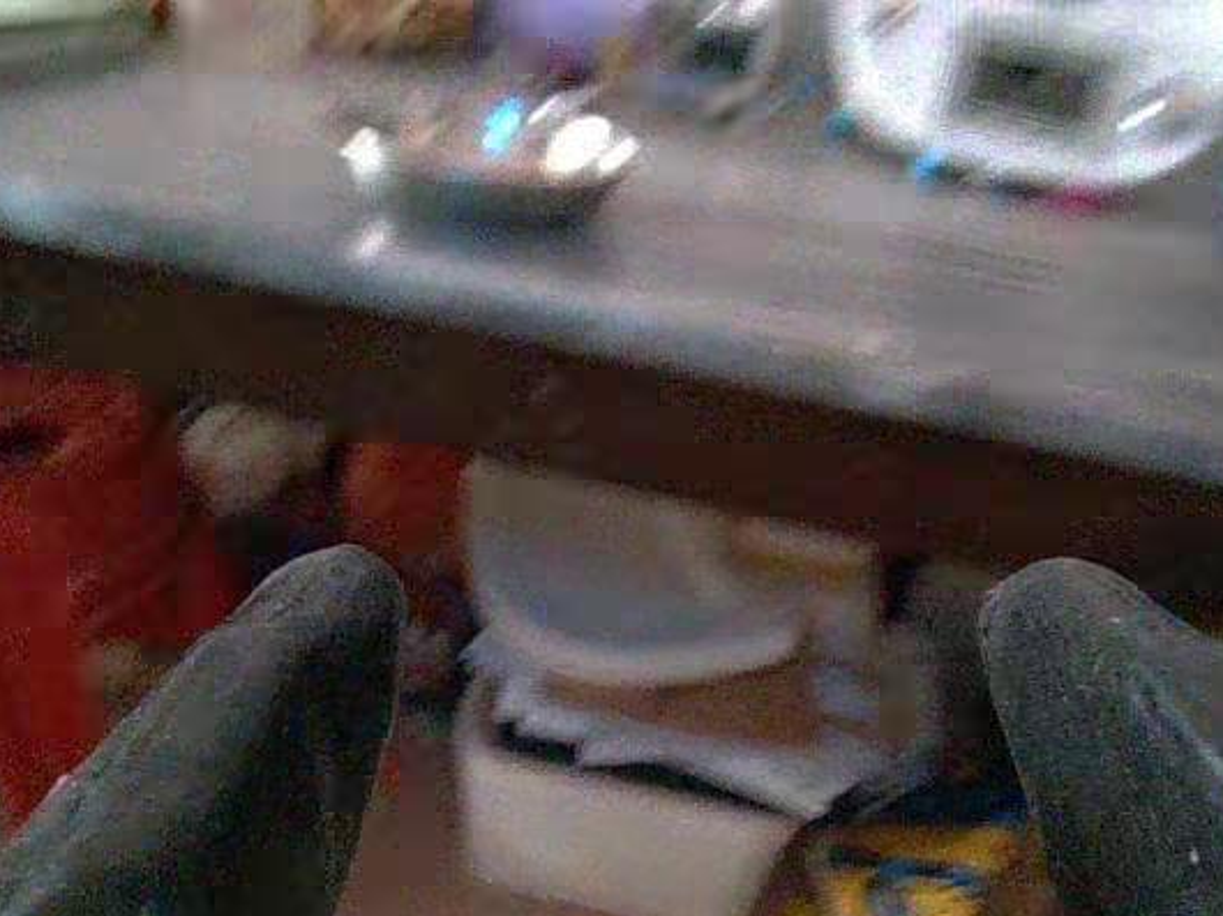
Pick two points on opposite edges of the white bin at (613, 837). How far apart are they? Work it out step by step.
Real size ≈ 31.1 cm
Opposite edges: (457, 768), (756, 901)
Apparent size = sqrt((756 - 457)^2 + (901 - 768)^2) = 327 px
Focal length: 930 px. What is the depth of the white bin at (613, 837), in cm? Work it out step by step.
Depth = focal length * real size / apparent size = 930 * 31.1 / 327 = 88.4 cm
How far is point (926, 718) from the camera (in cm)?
89.8
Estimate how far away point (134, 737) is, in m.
0.07
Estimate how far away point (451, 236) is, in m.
0.38
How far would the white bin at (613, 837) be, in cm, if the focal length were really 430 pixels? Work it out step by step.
Depth = focal length * real size / apparent size = 430 * 31.1 / 327 = 40.9 cm
